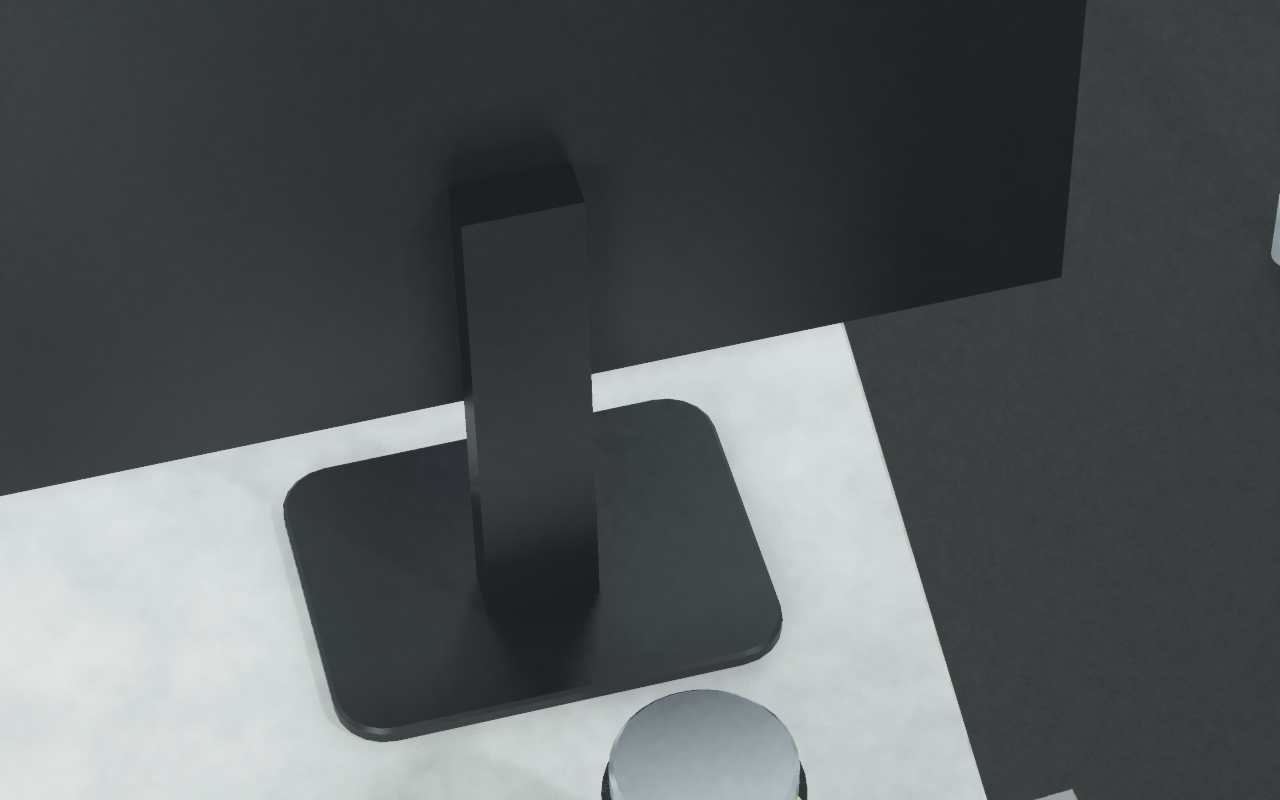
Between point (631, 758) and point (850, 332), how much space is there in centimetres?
126.9

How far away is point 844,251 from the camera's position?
6.060 feet

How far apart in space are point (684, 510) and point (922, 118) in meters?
0.275

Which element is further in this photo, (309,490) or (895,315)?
(895,315)

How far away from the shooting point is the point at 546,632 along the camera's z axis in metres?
1.927

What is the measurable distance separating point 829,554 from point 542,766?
18.8cm

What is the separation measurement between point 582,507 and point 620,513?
0.282 ft

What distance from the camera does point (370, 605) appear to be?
193.9cm

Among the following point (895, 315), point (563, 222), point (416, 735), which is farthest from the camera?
point (895, 315)

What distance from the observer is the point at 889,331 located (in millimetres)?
2945

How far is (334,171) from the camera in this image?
1.725m

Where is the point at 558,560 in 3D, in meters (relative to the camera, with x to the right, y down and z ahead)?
(-0.039, 0.076, 1.915)

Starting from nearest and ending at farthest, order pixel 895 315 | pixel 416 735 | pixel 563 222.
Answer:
pixel 563 222 → pixel 416 735 → pixel 895 315

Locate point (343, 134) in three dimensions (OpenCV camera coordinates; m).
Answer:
(-0.126, -0.113, 1.710)

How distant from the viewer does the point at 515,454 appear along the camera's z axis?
6.071ft

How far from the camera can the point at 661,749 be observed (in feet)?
5.591

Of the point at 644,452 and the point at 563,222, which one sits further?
the point at 644,452

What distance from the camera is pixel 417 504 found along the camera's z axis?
1.981 m

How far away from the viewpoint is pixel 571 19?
1.695 meters

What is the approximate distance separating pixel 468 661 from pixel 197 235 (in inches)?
11.40

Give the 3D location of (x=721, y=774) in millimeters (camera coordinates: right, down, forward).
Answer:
(34, 158, 1695)

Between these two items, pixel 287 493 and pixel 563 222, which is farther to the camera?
pixel 287 493

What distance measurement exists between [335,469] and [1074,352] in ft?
3.426
